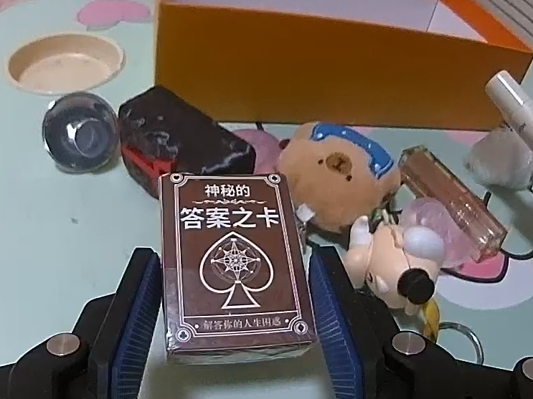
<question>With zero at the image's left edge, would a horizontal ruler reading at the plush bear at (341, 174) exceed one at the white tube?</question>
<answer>No.</answer>
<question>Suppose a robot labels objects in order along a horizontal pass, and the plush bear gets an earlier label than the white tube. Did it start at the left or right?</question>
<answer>Left.</answer>
